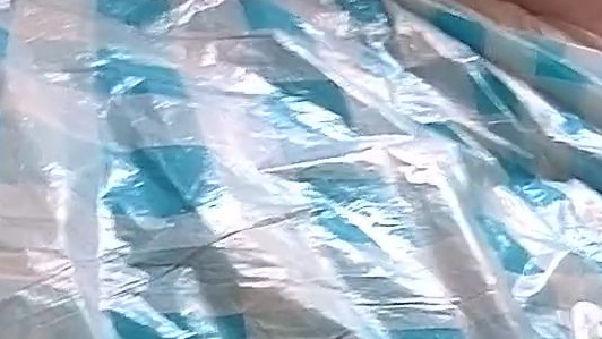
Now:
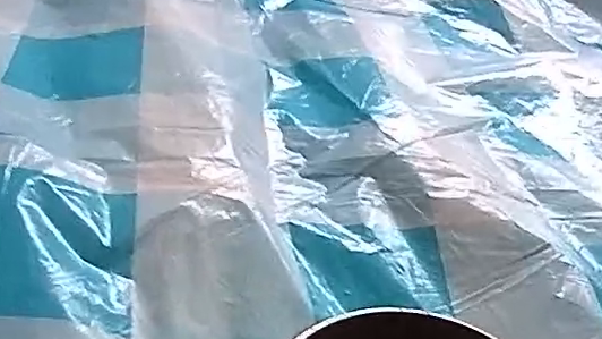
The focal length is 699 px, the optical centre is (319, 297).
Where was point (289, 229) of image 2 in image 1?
[110, 316]
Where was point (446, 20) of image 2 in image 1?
[287, 103]
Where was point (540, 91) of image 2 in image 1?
[366, 177]
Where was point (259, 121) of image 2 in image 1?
[93, 211]
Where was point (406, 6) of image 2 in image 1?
[252, 87]
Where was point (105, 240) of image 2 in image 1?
out of view
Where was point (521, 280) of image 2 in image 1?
out of view
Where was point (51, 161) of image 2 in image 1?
out of view
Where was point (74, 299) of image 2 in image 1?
out of view
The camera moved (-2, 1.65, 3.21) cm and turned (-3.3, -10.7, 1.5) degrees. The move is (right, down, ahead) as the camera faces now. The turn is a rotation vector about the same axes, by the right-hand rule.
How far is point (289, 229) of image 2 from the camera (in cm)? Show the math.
In image 1: (110, 316)
Lens distortion: too large to triangulate
Depth ≈ 23.5 cm
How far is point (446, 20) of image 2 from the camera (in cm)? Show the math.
In image 1: (287, 103)
Lens distortion: too large to triangulate
Depth ≈ 39.5 cm
